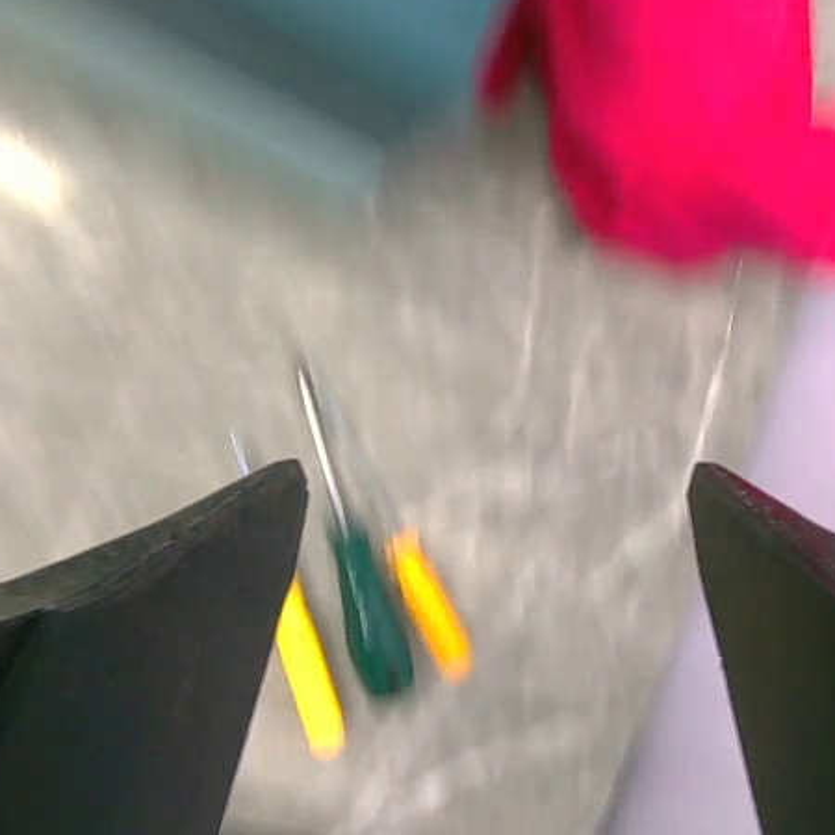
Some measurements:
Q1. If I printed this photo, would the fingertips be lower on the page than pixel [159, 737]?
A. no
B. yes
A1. A

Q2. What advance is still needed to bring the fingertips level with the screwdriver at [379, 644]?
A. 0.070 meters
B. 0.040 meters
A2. B

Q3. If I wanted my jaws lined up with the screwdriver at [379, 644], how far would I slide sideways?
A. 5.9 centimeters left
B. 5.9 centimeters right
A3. A

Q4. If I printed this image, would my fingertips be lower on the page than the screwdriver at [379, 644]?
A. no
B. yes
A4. A

